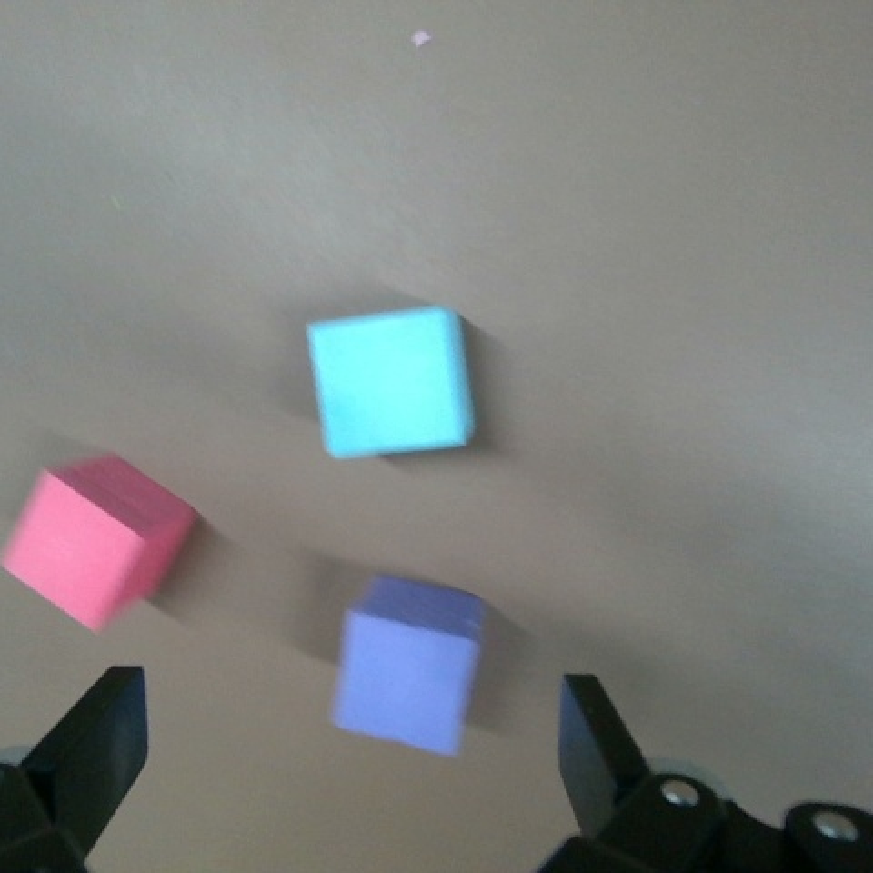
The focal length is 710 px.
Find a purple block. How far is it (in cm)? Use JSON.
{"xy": [408, 664], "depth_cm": 32.6}
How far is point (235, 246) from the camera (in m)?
0.372
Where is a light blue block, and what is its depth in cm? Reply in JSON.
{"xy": [390, 381], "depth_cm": 30.8}
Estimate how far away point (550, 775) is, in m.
0.384
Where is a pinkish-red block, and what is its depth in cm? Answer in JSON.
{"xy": [93, 541], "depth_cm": 34.5}
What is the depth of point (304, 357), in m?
0.374
